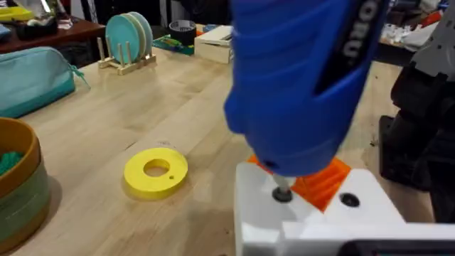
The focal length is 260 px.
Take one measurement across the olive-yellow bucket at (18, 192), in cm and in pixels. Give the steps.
Actual size ≈ 13.0 cm
Edge pixels: (25, 124), (25, 241)
Size in the image = 241 − 124 = 117 px
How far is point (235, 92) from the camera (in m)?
0.109
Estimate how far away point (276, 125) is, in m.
0.100
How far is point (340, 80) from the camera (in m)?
0.089
